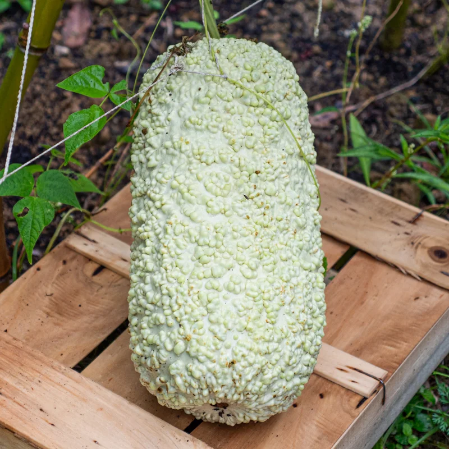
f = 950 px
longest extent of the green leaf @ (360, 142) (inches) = 4
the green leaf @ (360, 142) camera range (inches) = 46
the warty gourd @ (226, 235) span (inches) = 13
